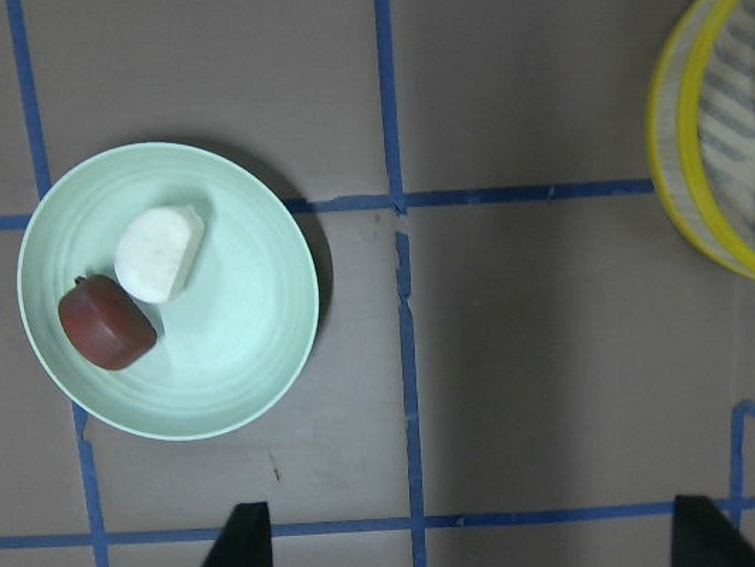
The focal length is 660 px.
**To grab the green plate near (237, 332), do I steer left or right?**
That's left.

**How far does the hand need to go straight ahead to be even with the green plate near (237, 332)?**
About 30.6 centimeters, forward only.

